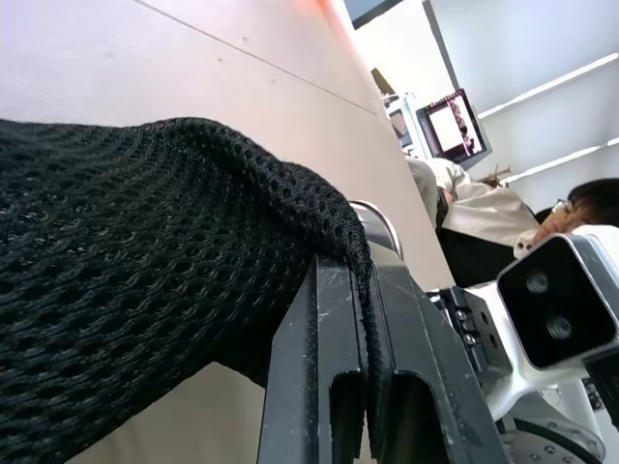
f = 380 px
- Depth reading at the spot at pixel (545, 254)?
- 14.0 cm
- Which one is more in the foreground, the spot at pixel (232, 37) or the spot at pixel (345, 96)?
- the spot at pixel (232, 37)
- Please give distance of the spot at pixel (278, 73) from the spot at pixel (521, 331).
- 25.0 cm
